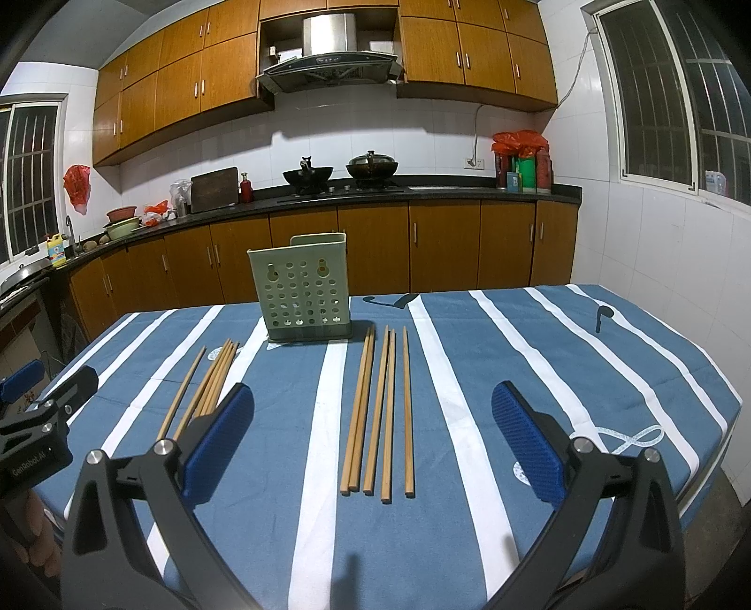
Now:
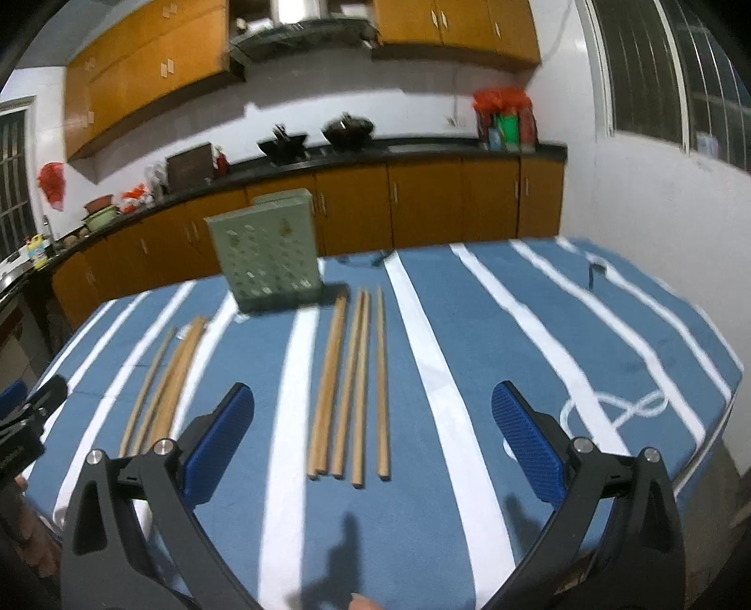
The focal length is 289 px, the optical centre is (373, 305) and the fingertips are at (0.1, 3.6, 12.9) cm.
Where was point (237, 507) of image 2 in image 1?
[274, 518]
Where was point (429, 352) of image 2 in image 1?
[449, 388]
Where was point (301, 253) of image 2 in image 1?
[334, 291]
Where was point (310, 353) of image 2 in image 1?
[341, 384]
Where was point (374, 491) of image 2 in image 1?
[399, 506]
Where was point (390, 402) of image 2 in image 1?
[414, 430]
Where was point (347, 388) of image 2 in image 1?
[376, 416]
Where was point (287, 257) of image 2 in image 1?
[322, 294]
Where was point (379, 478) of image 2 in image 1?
[405, 495]
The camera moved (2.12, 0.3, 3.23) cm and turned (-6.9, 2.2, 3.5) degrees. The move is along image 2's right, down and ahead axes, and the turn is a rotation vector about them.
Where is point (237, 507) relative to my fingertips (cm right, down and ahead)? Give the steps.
Same point in image 1: (274, 518)
Lens distortion: too large to triangulate
Depth ~ 15.1 cm
Right of the camera ~ -9.7 cm
Down from the camera ~ 14.4 cm
Offset = (right, down, depth) - fingertips = (-9.7, 14.4, 15.1) - (0.1, 3.6, 12.9) = (-9.8, 10.8, 2.2) cm
Is that point where the fingertips would close? no
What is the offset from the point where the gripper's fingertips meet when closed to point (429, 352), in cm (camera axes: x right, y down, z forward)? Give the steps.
Same point in image 1: (449, 388)
Lens distortion: too large to triangulate
Depth ~ 28.5 cm
Right of the camera = (x - centre x) * depth / focal length = (429 - 373) * 28.5 / 289 = 5.5 cm
Down from the camera = (y - centre y) * depth / focal length = (352 - 305) * 28.5 / 289 = 4.6 cm
Offset = (right, down, depth) - fingertips = (5.5, 4.6, 28.5) - (0.1, 3.6, 12.9) = (5.4, 1.0, 15.6) cm
Is that point where the fingertips would close? no
